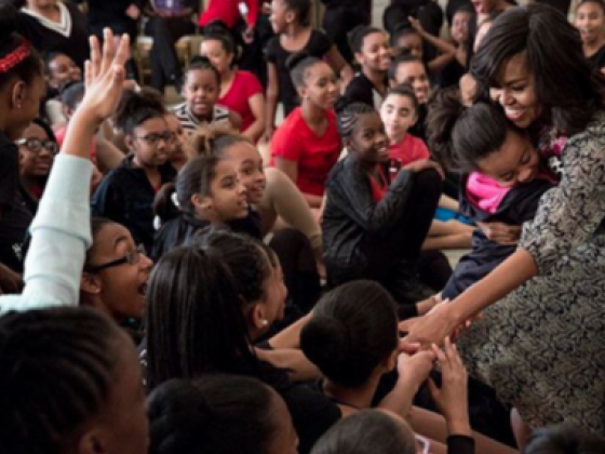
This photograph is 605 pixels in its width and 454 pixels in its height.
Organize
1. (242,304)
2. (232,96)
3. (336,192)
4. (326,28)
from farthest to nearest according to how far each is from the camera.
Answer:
(326,28) > (232,96) > (336,192) > (242,304)

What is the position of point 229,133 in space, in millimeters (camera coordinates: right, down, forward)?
(-232, -298, 4161)

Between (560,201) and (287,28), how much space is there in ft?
15.6

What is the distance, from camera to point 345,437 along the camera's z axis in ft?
5.90

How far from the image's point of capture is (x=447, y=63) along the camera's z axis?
7666 mm

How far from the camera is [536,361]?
2.91m

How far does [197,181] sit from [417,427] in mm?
1128

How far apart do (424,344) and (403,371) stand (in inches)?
2.7

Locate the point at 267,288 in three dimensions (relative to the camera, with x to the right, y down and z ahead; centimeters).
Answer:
(-7, 11, 245)

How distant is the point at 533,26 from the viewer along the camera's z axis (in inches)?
102

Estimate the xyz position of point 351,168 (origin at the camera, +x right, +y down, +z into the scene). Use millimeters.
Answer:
(166, -199, 4407)

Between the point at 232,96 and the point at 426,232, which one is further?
the point at 232,96

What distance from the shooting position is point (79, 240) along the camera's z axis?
5.89ft

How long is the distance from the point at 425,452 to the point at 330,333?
0.95 feet

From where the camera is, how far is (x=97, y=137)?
5.08 m

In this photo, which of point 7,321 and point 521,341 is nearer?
point 7,321

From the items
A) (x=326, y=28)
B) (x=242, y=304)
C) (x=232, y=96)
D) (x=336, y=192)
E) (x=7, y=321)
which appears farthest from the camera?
(x=326, y=28)

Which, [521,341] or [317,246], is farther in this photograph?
[317,246]

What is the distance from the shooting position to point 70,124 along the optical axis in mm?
1813

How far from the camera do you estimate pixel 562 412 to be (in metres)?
2.94

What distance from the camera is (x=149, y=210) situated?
4.16 metres

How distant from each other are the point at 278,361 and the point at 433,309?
358 millimetres

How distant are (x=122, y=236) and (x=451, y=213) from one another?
9.80 feet
